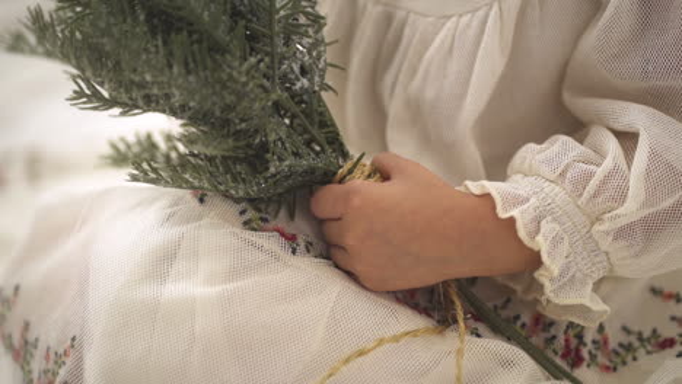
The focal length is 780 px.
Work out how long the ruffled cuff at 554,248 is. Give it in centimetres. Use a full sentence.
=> Based on the photo, the length of the ruffled cuff at 554,248 is estimated at 7.8 cm.
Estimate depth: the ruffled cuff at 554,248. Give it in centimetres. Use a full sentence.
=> From the lens, the ruffled cuff at 554,248 is about 35.3 cm away.
